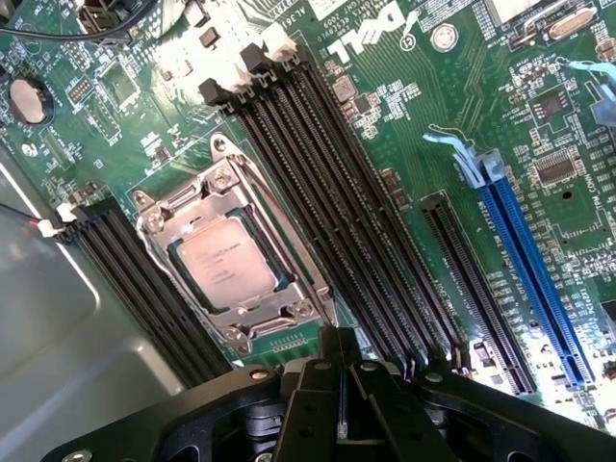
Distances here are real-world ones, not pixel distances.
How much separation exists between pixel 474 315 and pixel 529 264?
0.031 m

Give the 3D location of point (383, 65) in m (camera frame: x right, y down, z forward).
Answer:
(0.026, -0.059, 0.131)

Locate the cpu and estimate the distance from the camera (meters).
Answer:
(226, 265), 0.178 meters

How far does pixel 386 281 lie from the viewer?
159mm

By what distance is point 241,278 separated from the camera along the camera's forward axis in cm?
17.8

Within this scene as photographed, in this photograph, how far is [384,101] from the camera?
0.135 meters

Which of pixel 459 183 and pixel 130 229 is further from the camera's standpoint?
pixel 130 229

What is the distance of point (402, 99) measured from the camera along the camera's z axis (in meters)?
0.133

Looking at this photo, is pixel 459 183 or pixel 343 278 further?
pixel 343 278

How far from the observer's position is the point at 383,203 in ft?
0.475

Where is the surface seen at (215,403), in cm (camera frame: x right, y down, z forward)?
(-2.2, 4.1, 9.1)

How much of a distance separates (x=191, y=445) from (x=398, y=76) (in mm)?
126

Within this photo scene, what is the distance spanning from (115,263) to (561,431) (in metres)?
0.207

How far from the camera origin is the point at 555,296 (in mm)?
134

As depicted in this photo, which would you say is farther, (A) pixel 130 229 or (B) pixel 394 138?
(A) pixel 130 229

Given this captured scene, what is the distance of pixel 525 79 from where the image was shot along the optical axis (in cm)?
11.9

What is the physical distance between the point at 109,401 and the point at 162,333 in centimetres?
4.4

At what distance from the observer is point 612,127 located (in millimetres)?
115
